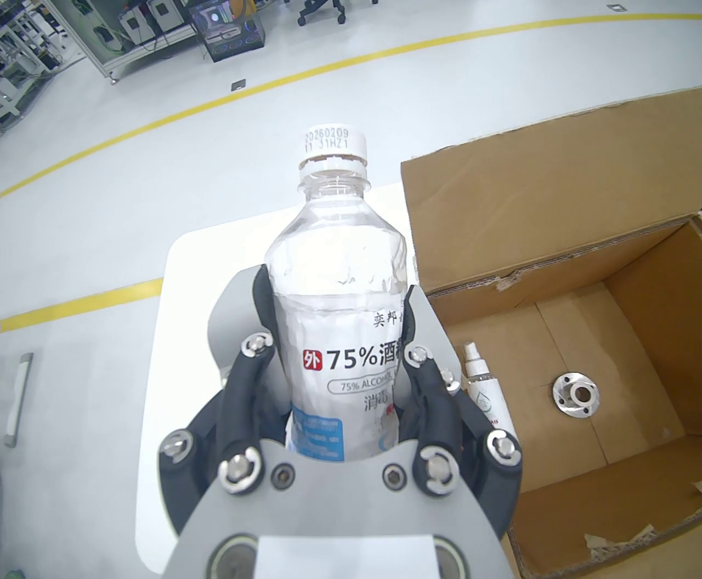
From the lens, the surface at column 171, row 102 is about 192.7 cm away.
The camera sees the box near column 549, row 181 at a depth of 21.5 cm.
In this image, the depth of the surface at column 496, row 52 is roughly 153.2 cm.
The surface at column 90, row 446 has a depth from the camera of 103.9 cm.
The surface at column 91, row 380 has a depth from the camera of 115.3 cm.
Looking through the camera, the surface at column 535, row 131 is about 20.5 cm away.
